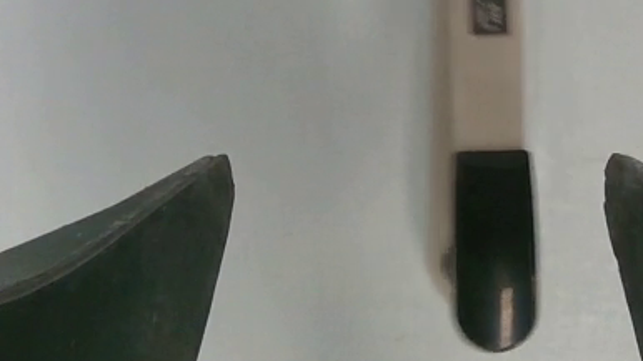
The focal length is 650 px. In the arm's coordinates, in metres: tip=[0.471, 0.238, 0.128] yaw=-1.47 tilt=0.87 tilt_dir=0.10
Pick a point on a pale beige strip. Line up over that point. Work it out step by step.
Pale beige strip: at (488, 77)
Spot straight below the gripper: (420, 135)
Error right in the image ≈ 0.022 m
Error up in the image ≈ 0.023 m
Image right, in the arm's axes = (cos(yaw), sin(yaw)) = (cos(-1.47), sin(-1.47)) = (0.101, -0.995)
Image up, in the arm's axes = (-sin(yaw), cos(yaw)) = (0.995, 0.101)
Move = error right * image right + error up * image up = 0.022 * (0.101, -0.995) + 0.023 * (0.995, 0.101) = (0.025, -0.020) m
New position = tip + move = (0.471, 0.238) + (0.025, -0.020) = (0.496, 0.218) m
Distance to move = sqrt(0.025^2 + (-0.020)^2) = 0.032 m
Lined up before moving (within 0.02 m)? 0.032 >= 0.02, so no
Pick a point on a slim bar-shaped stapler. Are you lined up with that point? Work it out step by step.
Slim bar-shaped stapler: at (487, 110)
Spot straight below the gripper: (420, 135)
Error right in the image ≈ 0.022 m
Error up in the image ≈ 0.012 m
Image right, in the arm's axes = (cos(yaw), sin(yaw)) = (cos(-1.47), sin(-1.47)) = (0.101, -0.995)
Image up, in the arm's axes = (-sin(yaw), cos(yaw)) = (0.995, 0.101)
Move = error right * image right + error up * image up = 0.022 * (0.101, -0.995) + 0.012 * (0.995, 0.101) = (0.014, -0.021) m
New position = tip + move = (0.471, 0.238) + (0.014, -0.021) = (0.485, 0.217) m
Distance to move = sqrt(0.014^2 + (-0.021)^2) = 0.025 m
Lined up (within 0.02 m)? 0.025 >= 0.02, so no
